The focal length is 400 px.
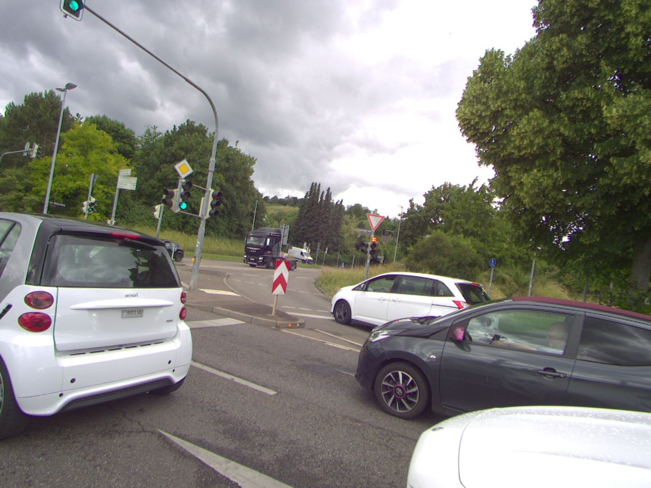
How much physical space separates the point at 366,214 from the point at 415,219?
28390 millimetres

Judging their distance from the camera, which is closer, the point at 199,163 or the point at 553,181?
the point at 553,181

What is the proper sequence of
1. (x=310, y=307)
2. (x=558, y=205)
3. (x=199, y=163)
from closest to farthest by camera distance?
(x=558, y=205) → (x=310, y=307) → (x=199, y=163)

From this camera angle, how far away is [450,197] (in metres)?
44.0

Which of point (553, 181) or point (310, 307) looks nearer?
point (553, 181)

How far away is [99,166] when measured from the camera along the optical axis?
150 ft

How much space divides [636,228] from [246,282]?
15.0m

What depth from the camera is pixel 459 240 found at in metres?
28.5

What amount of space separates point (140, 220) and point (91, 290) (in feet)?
169

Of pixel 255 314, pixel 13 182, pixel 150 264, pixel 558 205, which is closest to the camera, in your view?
pixel 150 264

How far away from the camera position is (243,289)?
15674 mm

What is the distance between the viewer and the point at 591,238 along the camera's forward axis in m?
10.6

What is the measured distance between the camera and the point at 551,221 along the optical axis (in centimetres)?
1166

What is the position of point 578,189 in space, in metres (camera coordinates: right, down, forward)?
(6.39, -1.32, 10.54)

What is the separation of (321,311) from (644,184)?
29.2 ft

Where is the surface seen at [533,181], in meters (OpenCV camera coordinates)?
(4.85, -1.40, 9.70)

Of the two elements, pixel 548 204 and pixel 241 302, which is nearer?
pixel 548 204

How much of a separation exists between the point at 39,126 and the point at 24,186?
38.9 ft

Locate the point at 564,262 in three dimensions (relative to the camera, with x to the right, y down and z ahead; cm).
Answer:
(714, 55, 1238)

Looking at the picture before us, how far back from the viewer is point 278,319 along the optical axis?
871 centimetres

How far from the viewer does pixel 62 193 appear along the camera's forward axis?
4415 cm

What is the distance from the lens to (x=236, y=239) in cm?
6265

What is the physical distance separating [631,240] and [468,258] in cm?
1620
